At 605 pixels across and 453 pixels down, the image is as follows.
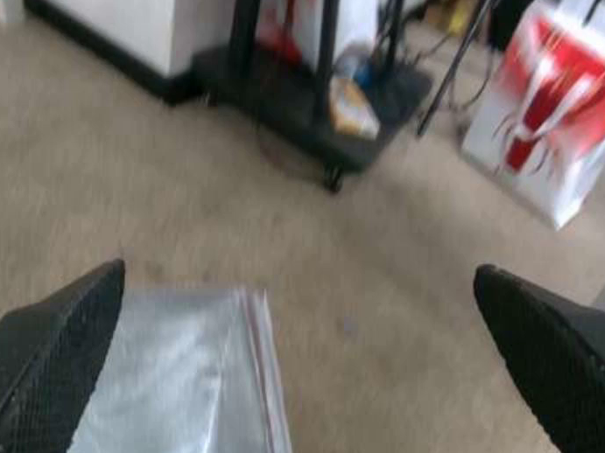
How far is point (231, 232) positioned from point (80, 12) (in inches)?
23.23

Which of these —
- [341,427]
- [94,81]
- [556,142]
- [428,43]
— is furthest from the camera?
[428,43]

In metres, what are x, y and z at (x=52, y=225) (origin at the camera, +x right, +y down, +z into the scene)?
(-0.360, -0.002, 0.582)

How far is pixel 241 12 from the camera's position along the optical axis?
2.945 feet

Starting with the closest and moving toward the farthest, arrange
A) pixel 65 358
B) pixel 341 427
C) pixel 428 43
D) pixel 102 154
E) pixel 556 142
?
pixel 65 358
pixel 341 427
pixel 102 154
pixel 556 142
pixel 428 43

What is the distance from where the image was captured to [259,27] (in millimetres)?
1096

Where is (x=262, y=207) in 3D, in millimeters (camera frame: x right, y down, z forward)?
(-74, -25, 770)

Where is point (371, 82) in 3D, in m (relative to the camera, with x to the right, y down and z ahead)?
(0.172, -0.273, 1.117)

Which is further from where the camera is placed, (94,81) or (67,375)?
(94,81)

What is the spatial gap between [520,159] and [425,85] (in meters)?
0.32

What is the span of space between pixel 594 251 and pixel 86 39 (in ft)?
4.12

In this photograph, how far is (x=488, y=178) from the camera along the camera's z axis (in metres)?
1.17

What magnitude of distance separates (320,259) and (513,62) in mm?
700

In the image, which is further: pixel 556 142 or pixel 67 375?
pixel 556 142

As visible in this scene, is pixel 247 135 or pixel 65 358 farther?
pixel 247 135

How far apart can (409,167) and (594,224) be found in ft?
1.73

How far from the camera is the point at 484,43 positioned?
231.6 cm

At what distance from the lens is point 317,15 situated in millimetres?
898

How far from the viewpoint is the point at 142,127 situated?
82.2 cm

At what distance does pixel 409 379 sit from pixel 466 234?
40.8 centimetres

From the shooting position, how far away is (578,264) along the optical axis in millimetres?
1006

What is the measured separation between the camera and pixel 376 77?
1.16 meters

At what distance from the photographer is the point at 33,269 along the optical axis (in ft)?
1.70
